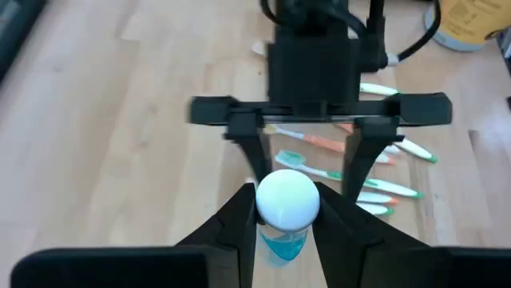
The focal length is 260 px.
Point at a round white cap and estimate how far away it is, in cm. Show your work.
Position in the image: (286, 194)
Edge pixels: (255, 200), (319, 200)
Size in the image = 319 - 255 = 64 px
Actual size ~ 2.2 cm
Depth = focal length * actual size / size in the image = 260 * 2.2 / 64 = 8.9 cm
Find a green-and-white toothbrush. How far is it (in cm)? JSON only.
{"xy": [290, 158], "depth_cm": 30.9}
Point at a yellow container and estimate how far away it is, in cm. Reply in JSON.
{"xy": [474, 18], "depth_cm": 35.9}
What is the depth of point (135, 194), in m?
0.293
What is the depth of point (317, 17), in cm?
17.2
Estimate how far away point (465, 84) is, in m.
0.382
